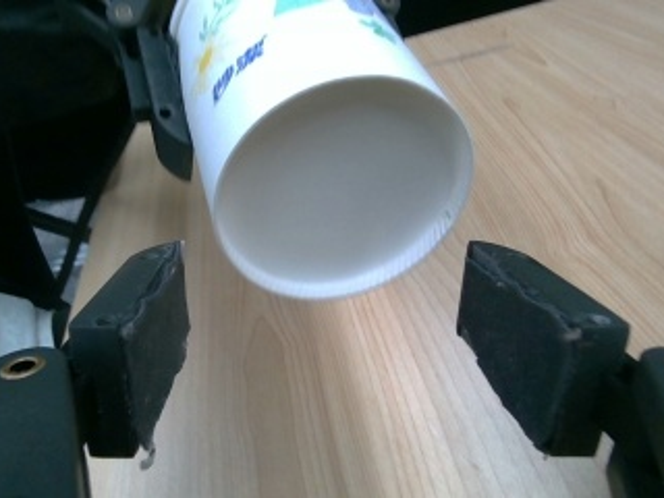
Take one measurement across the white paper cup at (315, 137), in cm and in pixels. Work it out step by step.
Real size ≈ 5.0 cm
Endpoints: (198, 161), (453, 110)
Size in the image = √((453 − 198)² + (161 − 110)²) = 260 px
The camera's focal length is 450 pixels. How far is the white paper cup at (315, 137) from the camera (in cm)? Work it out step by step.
Distance = focal length × real size ÷ size in the image = 450 × 5.0 ÷ 260 = 8.7 cm
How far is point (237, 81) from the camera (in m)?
0.088
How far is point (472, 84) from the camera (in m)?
0.394
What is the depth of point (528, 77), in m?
0.382
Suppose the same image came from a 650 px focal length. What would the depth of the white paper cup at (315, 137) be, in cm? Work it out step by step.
Distance = focal length × real size ÷ size in the image = 650 × 5.0 ÷ 260 = 12.5 cm
